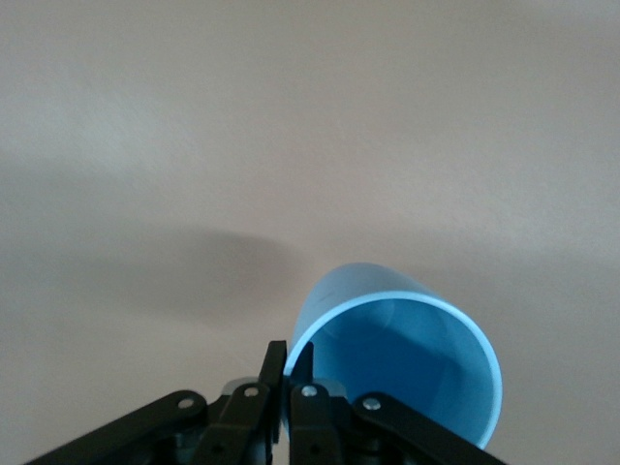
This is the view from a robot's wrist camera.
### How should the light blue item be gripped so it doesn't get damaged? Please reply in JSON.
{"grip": "hold it by the wall near the rim", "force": "gentle, so the wall isn't squeezed out of shape"}

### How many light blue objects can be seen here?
There is one light blue object.

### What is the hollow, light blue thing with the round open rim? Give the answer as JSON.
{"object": "cup"}

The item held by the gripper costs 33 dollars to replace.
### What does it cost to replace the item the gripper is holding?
33 dollars

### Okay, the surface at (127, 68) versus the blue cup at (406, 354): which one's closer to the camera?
blue cup at (406, 354)

